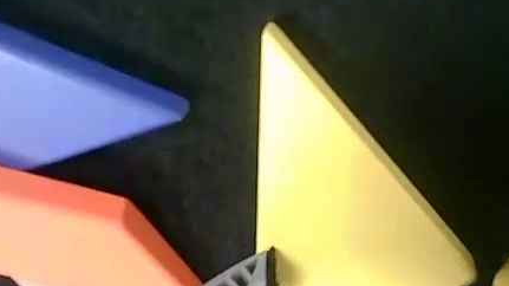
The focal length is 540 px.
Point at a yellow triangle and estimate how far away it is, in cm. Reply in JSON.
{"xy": [337, 231], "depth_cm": 11.5}
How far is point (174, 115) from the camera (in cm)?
10.1
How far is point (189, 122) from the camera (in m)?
0.109
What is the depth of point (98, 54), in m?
0.103
